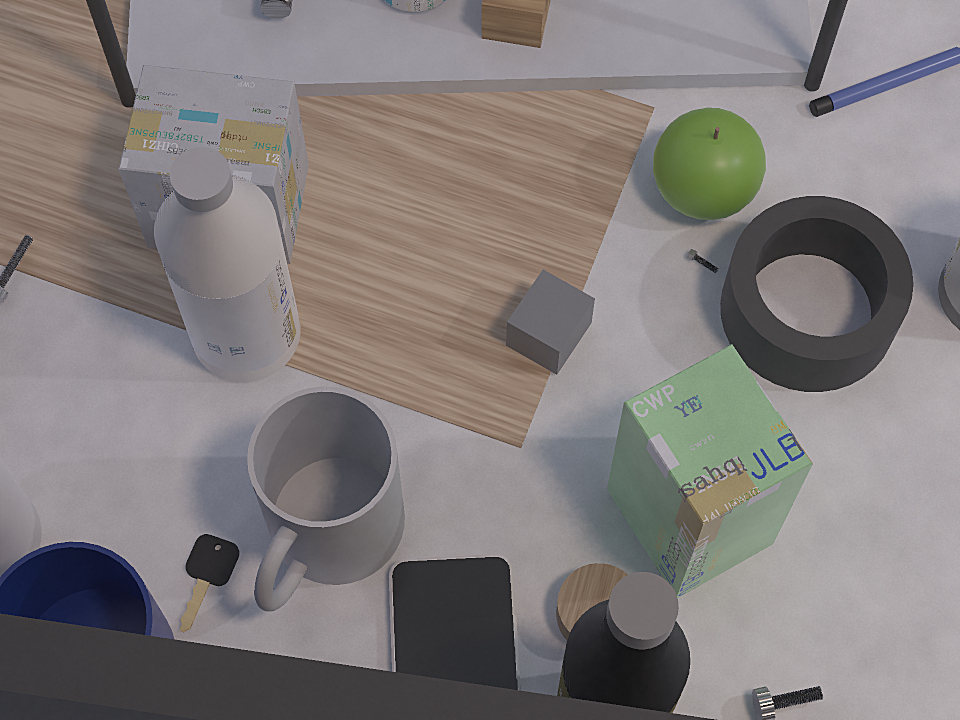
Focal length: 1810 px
Where along the depth axis is the bottle located at (227,268), counting from the camera? Use m. No need to be exact.
Answer: 0.94 m
distance camera the mug located at (323,480)
Use m. No need to be exact.
Answer: 1.04 m
What depth would a depth sensor at the camera report for the point at (636,554)? Use m. No need to be exact.
Answer: 1.03 m
Could you estimate how far the key located at (208,571) is from the camera? Use m. No need to be exact.
Answer: 1.02 m
How far is the point at (205,584) from me, looking through this camera? Use m. No need to be exact.
Answer: 1.02 m
